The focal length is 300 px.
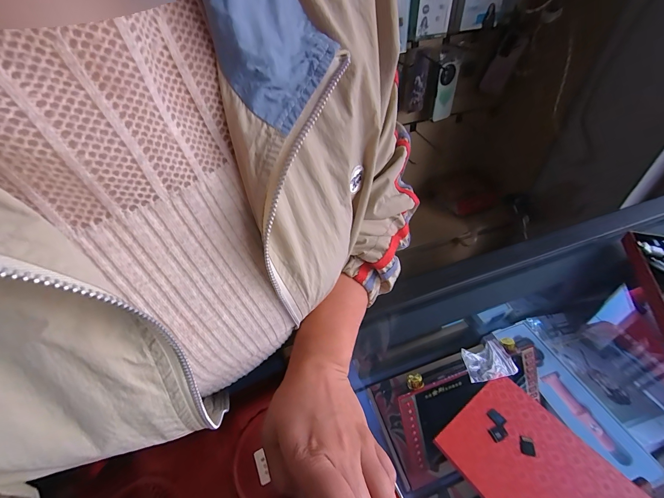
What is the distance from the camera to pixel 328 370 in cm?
26.4

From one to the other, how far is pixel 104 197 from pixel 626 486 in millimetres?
430

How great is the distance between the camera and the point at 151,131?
13.1 centimetres

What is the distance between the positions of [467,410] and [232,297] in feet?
0.864

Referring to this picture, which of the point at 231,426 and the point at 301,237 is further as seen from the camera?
the point at 231,426

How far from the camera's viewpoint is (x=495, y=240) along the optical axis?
106.3cm

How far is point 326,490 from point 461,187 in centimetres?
112.8

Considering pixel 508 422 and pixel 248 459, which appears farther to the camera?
pixel 508 422

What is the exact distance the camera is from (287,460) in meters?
0.212

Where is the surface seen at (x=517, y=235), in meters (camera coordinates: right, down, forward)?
(0.625, -0.045, 1.010)

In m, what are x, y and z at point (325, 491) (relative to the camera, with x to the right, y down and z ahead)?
(-0.004, 0.151, 0.186)

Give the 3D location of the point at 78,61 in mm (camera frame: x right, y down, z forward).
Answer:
(-94, -70, 111)

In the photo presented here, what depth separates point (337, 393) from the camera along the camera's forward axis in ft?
0.826

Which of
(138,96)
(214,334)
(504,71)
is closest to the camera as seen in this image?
(138,96)

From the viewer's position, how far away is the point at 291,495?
0.222 meters

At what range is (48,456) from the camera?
0.456ft

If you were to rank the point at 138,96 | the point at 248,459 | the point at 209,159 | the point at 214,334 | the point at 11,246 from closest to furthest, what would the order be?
the point at 11,246, the point at 138,96, the point at 209,159, the point at 214,334, the point at 248,459

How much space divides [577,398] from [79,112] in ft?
2.272

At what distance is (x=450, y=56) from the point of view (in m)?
0.840

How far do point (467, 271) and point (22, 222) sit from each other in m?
0.559

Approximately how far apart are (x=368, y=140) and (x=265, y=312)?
0.144 m

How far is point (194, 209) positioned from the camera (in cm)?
15.7

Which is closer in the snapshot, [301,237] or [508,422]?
[301,237]
